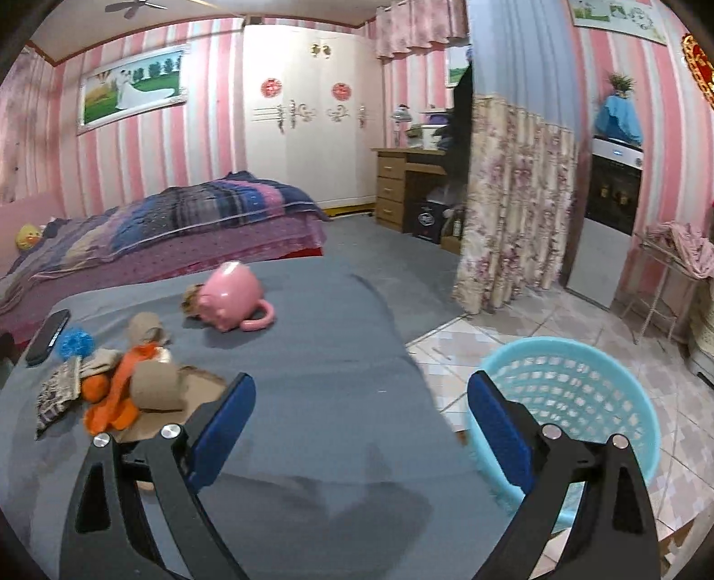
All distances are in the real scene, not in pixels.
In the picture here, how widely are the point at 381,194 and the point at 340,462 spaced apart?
2.49m

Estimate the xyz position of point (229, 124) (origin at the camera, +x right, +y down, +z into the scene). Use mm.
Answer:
(-1394, -1804, 2436)

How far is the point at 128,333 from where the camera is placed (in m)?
0.28

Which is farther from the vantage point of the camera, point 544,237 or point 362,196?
point 362,196

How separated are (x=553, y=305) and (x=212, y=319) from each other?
63.39 inches

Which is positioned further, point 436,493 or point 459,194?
point 459,194

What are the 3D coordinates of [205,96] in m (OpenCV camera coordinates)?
(-1.621, -2.073, 2.133)

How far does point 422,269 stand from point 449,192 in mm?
711

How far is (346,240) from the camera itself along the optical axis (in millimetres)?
2222

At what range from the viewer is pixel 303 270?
1.559 ft

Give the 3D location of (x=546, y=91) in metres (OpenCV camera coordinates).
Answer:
(0.876, -0.927, 0.820)

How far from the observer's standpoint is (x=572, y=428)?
28.2 cm

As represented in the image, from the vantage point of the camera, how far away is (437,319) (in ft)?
3.98

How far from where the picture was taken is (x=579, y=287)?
1.35 m

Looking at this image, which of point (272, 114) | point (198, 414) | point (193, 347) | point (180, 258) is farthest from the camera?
point (272, 114)

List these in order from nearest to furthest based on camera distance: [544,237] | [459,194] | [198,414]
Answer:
[198,414]
[544,237]
[459,194]

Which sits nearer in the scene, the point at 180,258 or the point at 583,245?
the point at 180,258

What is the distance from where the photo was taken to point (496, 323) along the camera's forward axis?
1.17 meters

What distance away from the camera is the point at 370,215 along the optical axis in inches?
115.64

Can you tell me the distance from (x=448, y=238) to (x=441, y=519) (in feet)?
6.65

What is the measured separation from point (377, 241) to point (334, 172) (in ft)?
3.48

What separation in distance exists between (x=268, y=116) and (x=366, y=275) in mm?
1822

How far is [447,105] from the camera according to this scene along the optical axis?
2075mm
